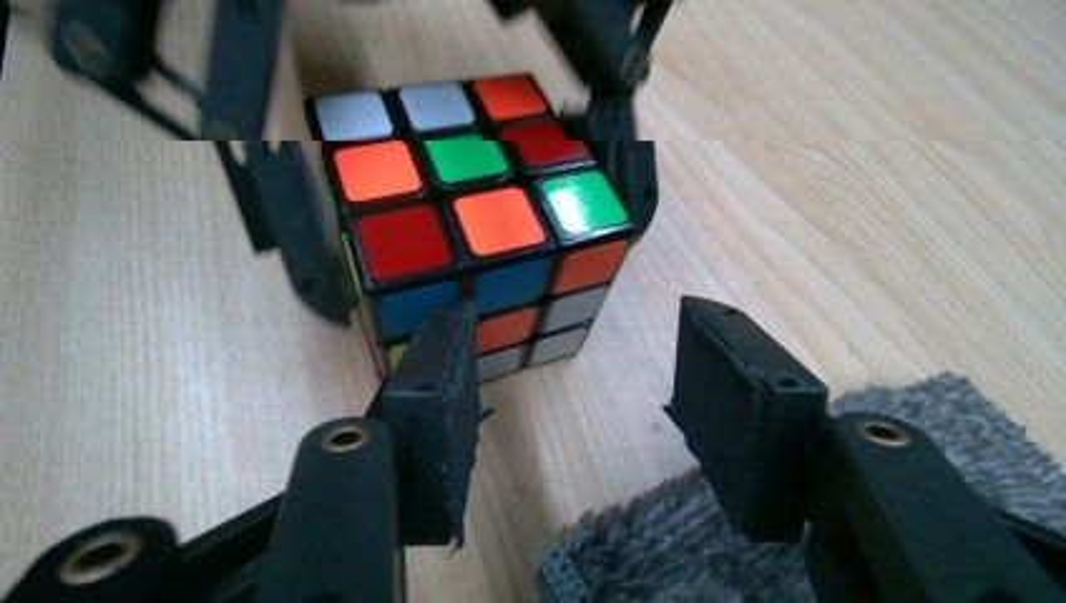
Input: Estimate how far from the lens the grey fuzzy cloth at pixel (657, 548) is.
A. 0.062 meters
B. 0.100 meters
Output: B
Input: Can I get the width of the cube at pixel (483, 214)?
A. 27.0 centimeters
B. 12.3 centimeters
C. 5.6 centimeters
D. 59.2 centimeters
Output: C
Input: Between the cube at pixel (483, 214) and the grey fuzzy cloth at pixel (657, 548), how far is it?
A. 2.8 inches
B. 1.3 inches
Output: A
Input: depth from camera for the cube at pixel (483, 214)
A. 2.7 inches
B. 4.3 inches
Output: B
